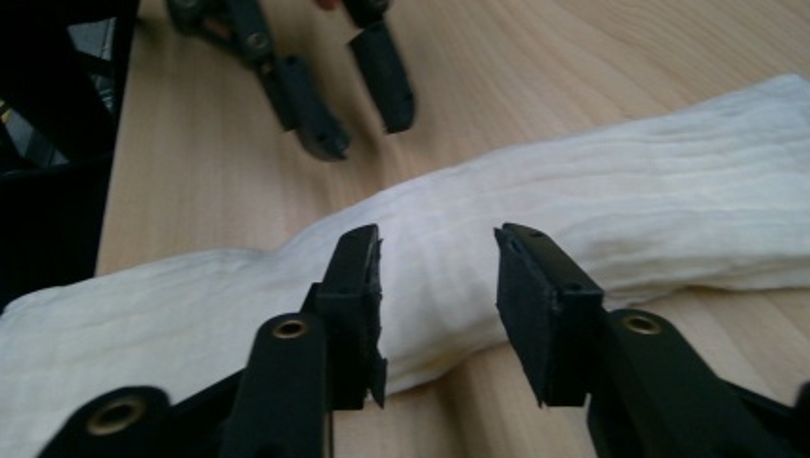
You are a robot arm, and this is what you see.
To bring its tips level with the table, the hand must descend 4 centimeters.
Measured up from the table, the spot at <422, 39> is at 0 centimeters.
